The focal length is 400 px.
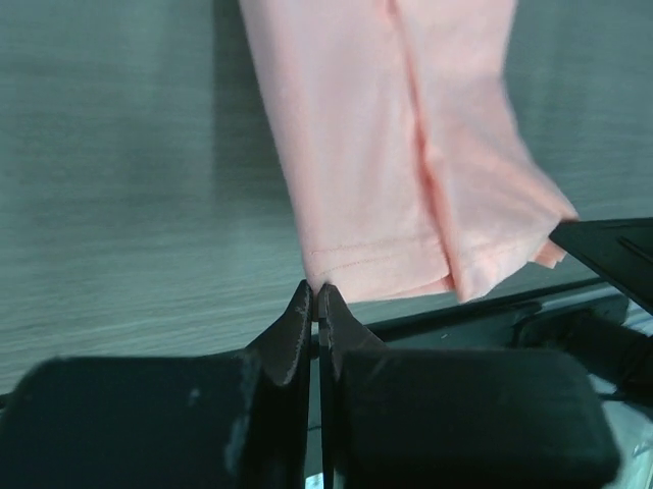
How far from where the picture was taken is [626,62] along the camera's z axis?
0.376m

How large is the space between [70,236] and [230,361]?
209 millimetres

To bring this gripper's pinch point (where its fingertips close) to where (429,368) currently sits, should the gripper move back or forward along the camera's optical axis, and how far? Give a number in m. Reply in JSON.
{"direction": "back", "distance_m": 0.115}

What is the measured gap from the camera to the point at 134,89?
0.657 ft

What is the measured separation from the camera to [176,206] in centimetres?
22.3

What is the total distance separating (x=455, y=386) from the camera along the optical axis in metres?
0.033

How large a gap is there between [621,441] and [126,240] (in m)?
0.228

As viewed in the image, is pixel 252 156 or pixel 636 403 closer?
pixel 252 156

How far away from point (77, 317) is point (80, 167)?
0.080 m

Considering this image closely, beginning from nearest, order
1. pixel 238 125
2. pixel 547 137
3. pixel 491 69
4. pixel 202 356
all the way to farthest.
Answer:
1. pixel 238 125
2. pixel 202 356
3. pixel 491 69
4. pixel 547 137

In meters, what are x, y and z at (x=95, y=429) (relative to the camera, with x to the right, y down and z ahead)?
(-0.018, 0.014, 0.030)

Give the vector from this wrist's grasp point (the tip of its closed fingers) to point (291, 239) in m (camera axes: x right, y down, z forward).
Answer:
(-0.020, -0.023, 0.112)

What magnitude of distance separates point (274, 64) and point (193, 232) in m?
0.103

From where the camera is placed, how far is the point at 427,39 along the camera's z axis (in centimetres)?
24.7

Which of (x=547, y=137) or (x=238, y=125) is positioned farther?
(x=547, y=137)

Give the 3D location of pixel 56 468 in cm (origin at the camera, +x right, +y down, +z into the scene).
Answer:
(-2.0, 1.6, 2.9)

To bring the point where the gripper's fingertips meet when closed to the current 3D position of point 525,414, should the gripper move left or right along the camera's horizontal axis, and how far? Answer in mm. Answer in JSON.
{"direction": "right", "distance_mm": 19}

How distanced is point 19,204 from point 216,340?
129 millimetres

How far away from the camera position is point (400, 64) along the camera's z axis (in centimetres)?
23.9

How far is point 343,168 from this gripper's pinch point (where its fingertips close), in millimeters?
93

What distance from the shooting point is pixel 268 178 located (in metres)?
0.244

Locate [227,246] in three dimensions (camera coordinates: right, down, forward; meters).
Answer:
(-0.061, 0.000, 0.243)

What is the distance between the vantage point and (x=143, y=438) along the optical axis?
1.18 inches

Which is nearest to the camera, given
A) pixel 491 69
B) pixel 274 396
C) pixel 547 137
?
pixel 274 396

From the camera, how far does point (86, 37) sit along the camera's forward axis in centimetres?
18.6

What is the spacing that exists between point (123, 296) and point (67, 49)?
0.414ft

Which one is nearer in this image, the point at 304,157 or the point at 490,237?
the point at 304,157
